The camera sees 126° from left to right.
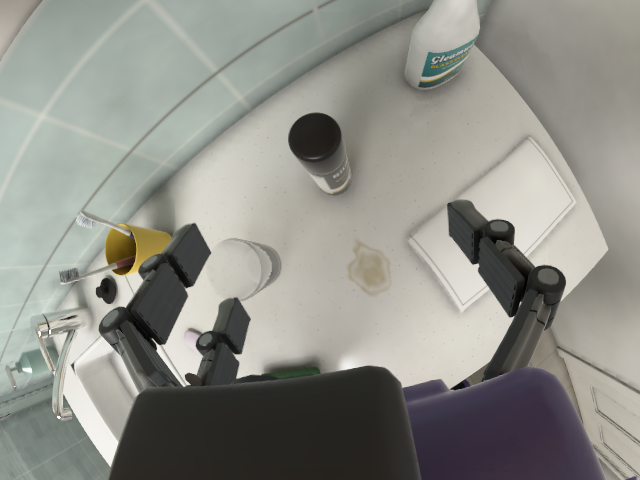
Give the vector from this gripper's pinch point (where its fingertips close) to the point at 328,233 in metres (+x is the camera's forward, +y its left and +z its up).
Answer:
(0.240, -0.005, 0.013)

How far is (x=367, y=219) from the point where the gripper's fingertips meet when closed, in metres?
0.241

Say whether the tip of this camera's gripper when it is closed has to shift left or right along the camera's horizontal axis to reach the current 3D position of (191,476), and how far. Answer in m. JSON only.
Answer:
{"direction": "left", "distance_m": 0.018}

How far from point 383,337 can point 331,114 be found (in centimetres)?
32.6

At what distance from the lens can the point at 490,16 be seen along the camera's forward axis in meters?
0.451

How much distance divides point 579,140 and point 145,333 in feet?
2.627

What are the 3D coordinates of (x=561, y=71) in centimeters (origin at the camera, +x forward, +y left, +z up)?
(38.3, -50.4, 35.2)

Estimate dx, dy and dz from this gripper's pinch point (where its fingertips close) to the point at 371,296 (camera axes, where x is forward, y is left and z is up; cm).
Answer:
(22.8, -6.3, -7.2)

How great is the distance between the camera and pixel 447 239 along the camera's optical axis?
0.357 meters

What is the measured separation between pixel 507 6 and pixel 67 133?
79.7 cm

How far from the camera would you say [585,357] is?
81.7 cm

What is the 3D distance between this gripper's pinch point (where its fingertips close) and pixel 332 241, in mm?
239

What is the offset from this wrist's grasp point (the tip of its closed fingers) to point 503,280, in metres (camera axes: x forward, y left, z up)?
(-0.060, -0.063, -0.011)

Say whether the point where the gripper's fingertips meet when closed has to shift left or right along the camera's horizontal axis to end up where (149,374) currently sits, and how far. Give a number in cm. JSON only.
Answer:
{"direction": "left", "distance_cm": 5.0}

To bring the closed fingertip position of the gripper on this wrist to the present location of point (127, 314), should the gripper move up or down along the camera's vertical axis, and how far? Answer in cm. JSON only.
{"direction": "down", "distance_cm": 2.3}

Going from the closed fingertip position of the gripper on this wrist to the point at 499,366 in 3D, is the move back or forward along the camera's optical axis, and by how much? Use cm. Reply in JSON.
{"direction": "back", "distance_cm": 9.1}

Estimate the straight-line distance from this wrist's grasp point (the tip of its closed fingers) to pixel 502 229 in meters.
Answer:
0.086

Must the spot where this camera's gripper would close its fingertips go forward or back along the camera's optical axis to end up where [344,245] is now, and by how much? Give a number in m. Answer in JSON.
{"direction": "forward", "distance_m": 0.236}

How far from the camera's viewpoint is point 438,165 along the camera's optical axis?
14.62 inches

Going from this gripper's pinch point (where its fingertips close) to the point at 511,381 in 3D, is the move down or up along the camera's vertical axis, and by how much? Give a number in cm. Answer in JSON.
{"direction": "down", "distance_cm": 1.8}
